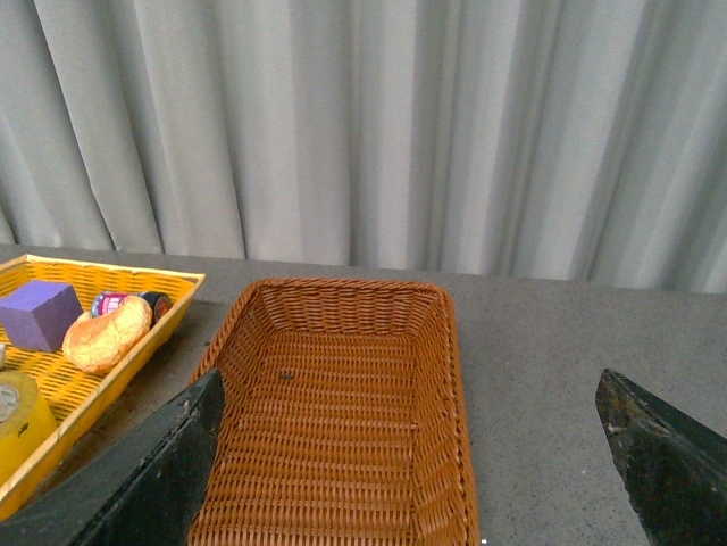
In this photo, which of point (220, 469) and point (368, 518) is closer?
point (368, 518)

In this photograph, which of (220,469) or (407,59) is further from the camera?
(407,59)

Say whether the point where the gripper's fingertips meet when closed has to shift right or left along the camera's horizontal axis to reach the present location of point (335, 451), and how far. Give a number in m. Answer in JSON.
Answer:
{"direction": "left", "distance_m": 0.033}

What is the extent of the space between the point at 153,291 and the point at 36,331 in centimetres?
13.6

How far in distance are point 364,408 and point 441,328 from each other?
4.65 inches

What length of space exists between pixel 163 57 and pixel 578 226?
0.608 meters

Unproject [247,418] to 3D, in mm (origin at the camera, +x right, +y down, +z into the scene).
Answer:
(-113, 135, 436)

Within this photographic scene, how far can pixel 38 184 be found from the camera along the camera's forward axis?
2.286 ft

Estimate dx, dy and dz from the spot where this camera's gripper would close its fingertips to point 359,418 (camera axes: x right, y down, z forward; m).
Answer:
(-0.012, 0.112, 0.336)

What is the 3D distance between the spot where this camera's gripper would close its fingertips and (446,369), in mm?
333

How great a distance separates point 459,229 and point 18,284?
0.631 metres

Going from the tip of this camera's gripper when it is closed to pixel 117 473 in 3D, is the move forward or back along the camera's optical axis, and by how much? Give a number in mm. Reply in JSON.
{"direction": "back", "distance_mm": 33}

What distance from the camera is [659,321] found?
607mm

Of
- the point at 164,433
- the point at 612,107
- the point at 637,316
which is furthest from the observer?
the point at 637,316

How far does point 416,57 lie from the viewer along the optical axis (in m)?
0.564

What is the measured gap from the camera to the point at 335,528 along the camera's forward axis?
1.122 feet

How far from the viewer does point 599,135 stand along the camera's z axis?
588mm

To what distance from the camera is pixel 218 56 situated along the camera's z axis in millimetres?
596

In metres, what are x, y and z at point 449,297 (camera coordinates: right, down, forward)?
(0.097, 0.022, 0.517)

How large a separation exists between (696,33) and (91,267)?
81.6cm

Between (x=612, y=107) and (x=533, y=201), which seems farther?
(x=533, y=201)

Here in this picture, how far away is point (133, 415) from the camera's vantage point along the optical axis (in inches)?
18.08

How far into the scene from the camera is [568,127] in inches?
23.84

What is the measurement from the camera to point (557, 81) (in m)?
0.592

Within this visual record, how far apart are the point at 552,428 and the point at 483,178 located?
13.97 inches

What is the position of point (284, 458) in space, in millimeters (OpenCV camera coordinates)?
(-69, 158, 395)

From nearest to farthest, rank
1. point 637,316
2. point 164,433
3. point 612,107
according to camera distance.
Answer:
point 164,433 < point 612,107 < point 637,316
